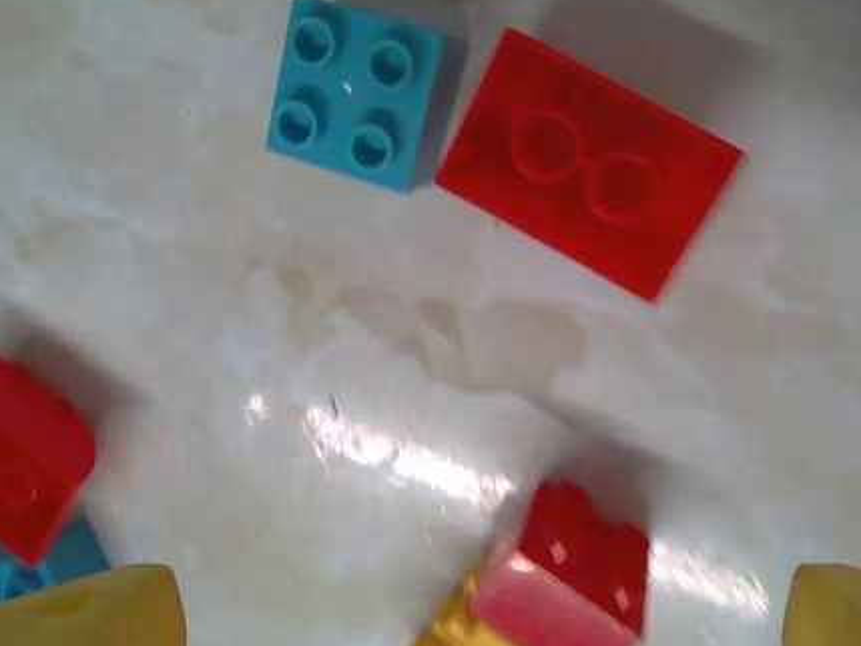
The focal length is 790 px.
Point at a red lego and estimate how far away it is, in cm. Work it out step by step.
Pixel: (566, 155)
Edges: (471, 102), (698, 227)
Size in the image = √((698 - 471)² + (227 - 102)²) = 259 px
Real size ≈ 4.7 cm
Distance = focal length · real size / size in the image = 790 · 4.7 / 259 = 14.3 cm
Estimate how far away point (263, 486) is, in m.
0.208
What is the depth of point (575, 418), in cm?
18.1
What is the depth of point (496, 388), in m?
0.184
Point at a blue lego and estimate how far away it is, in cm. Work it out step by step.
Pixel: (356, 71)
Edges: (334, 168), (373, 15)
Size in the image = √((373 - 334)² + (168 - 15)²) = 158 px
Real size ≈ 3.0 cm
Distance = focal length · real size / size in the image = 790 · 3.0 / 158 = 15.0 cm
